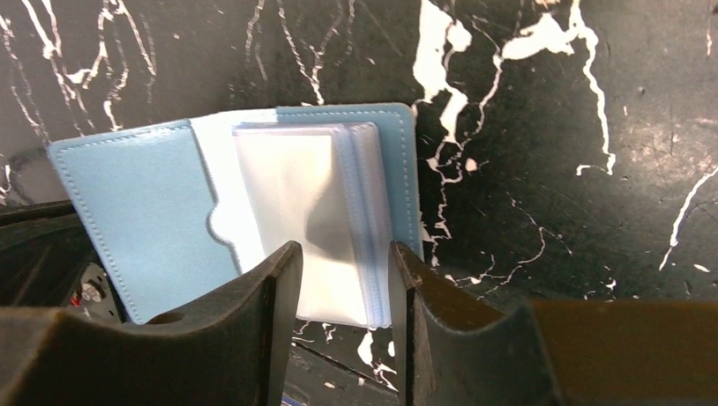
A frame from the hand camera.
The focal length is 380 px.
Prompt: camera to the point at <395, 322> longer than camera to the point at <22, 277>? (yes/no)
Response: No.

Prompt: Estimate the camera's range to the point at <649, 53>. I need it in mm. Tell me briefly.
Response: Around 102 mm.

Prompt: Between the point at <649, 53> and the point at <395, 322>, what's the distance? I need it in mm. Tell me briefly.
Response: Roughly 105 mm.

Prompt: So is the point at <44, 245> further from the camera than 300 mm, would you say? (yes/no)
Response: No.

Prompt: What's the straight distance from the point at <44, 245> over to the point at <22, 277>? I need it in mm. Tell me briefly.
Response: About 16 mm apart.

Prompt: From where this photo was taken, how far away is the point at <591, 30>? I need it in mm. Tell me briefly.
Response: Around 105 mm.

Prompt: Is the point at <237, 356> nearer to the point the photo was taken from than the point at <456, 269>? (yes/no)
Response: Yes.

